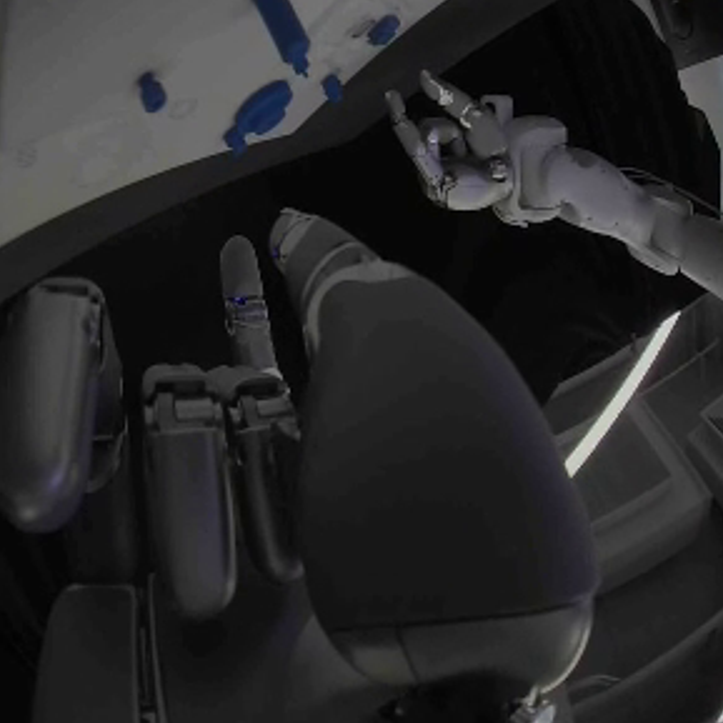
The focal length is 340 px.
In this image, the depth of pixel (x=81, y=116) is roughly 10 cm.
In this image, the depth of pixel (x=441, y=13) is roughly 32 cm.
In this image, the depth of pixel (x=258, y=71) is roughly 22 cm.
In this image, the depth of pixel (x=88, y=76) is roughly 9 cm.
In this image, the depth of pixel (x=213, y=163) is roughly 35 cm.
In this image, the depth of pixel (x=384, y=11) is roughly 24 cm.
